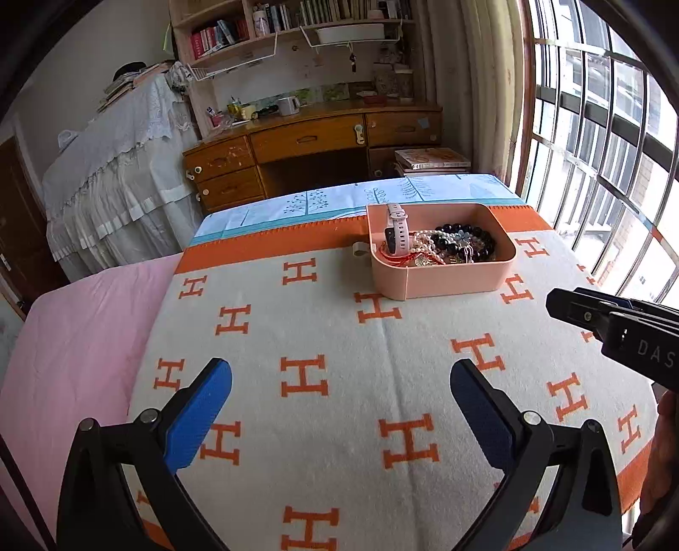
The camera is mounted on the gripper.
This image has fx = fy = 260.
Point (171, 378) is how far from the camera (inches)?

~10 inches.

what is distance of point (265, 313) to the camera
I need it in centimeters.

~30 centimeters.

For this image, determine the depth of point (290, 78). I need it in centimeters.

~114 centimeters.

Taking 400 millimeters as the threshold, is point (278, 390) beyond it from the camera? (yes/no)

No.

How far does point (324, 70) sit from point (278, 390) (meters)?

~1.61 meters.

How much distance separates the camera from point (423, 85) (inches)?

~38 inches.

